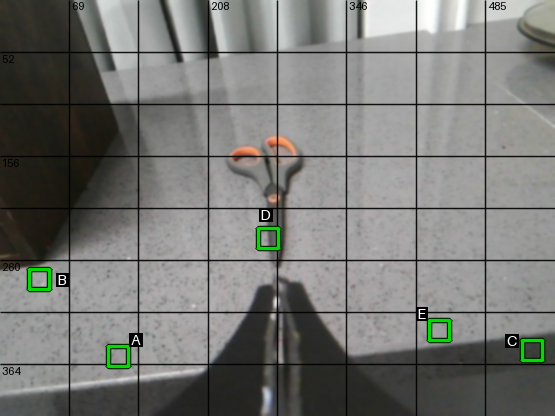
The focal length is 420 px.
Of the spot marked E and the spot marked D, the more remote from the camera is the spot marked D.
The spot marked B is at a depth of 0.344 m.
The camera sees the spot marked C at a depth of 0.264 m.
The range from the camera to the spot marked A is 0.276 m.
